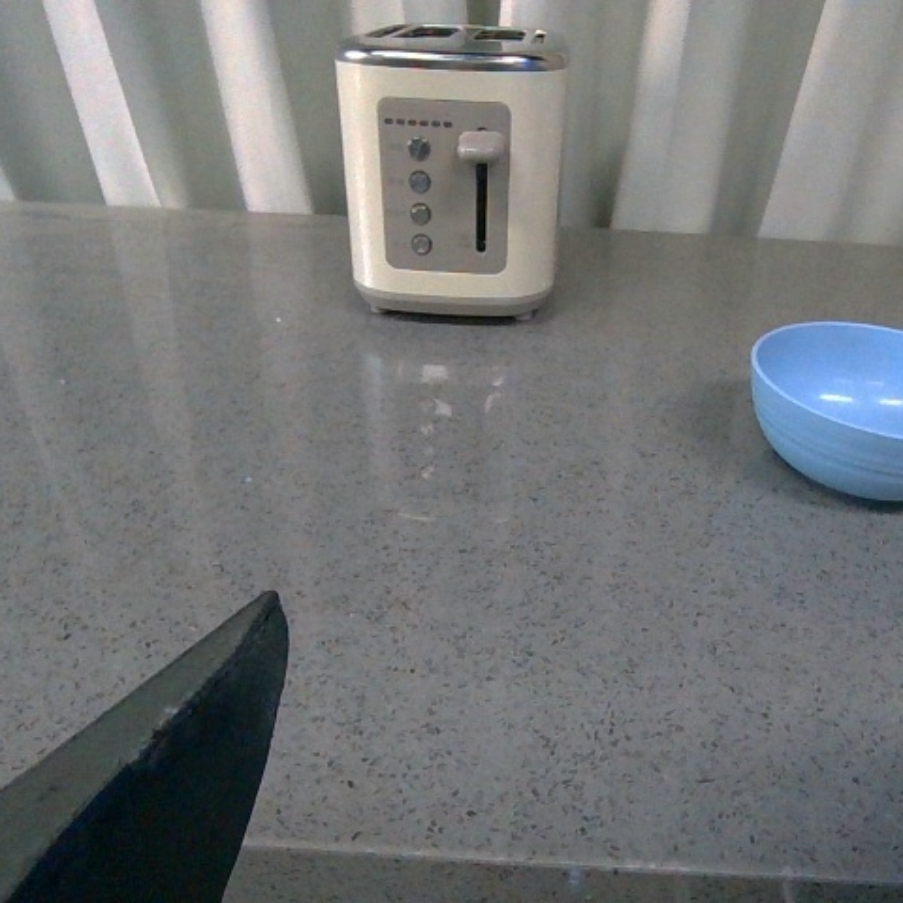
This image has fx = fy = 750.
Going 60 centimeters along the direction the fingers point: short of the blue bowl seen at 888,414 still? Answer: no
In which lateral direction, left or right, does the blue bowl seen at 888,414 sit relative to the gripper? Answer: right
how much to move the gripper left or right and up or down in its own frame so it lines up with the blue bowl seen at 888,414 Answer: right by 20.2 centimeters, then down by 12.1 centimeters
